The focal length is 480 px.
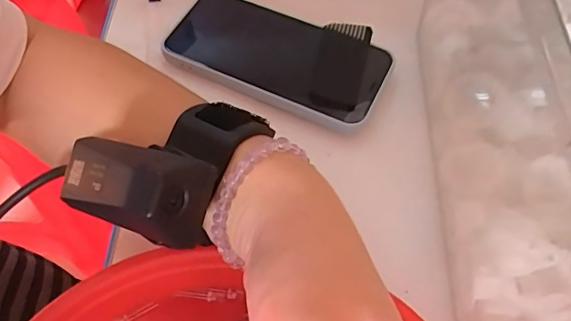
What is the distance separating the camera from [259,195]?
0.611 feet

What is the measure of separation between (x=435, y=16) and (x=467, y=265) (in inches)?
6.72

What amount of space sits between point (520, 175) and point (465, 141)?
34mm

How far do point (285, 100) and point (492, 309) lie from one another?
16.2 cm

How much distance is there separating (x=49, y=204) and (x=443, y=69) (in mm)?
592

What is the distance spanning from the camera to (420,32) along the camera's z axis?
0.336 m

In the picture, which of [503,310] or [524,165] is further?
[524,165]

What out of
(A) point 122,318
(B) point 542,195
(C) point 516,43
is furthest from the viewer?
(C) point 516,43

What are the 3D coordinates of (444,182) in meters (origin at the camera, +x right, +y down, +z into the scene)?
(0.090, 0.013, 0.290)

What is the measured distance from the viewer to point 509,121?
0.302 meters

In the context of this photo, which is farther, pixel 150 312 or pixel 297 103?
pixel 297 103

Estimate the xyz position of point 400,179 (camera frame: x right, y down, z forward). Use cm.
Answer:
(6.7, 1.2, 29.7)

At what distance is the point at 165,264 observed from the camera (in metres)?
0.229

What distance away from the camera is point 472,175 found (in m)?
0.286

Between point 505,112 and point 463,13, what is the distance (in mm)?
74

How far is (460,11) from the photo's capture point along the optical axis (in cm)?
33.5

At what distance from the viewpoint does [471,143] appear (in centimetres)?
29.3

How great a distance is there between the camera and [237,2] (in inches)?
14.01

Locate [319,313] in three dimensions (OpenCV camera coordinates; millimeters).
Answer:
(9, 43, 135)

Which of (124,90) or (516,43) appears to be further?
(516,43)

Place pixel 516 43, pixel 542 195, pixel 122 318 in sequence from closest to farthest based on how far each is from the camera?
1. pixel 122 318
2. pixel 542 195
3. pixel 516 43

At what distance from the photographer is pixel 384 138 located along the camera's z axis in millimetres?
306
